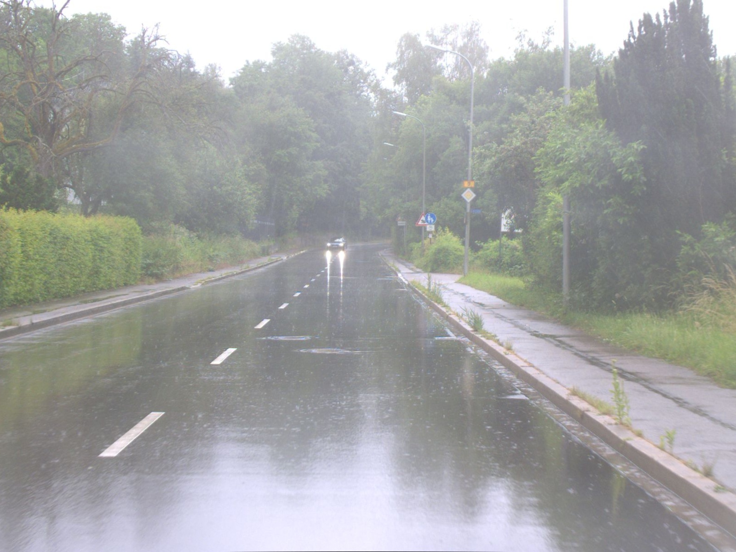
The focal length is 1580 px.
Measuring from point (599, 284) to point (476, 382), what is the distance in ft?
94.1

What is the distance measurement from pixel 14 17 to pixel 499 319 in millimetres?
38758

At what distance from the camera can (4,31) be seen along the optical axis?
2425 inches

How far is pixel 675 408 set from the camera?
46.1 feet

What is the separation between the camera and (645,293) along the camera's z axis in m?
27.1

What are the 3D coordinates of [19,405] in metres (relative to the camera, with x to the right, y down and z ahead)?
(-7.26, 2.67, 32.78)

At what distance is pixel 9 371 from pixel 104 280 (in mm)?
12389

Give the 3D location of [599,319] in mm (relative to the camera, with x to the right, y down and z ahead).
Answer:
(3966, 729, 27034)

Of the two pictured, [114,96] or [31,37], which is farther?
[114,96]

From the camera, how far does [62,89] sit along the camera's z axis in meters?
58.9

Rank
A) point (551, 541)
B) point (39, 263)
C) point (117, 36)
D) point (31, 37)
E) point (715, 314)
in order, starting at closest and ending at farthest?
point (551, 541) → point (715, 314) → point (39, 263) → point (31, 37) → point (117, 36)

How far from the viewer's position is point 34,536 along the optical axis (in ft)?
26.7

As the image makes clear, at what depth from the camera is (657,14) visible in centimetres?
2599

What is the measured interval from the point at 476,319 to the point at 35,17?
34531 mm

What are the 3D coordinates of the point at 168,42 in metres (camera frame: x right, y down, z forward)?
(-7.92, -9.21, 62.54)

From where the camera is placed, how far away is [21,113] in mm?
56911

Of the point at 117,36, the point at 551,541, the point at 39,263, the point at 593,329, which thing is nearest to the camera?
the point at 551,541

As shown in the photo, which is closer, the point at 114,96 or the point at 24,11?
the point at 24,11

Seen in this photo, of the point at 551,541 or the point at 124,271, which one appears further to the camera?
the point at 124,271

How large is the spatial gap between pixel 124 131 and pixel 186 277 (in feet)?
33.2

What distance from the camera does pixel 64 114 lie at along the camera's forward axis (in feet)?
196

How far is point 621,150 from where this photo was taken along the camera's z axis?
1022 inches

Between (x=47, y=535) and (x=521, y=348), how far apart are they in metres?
14.0
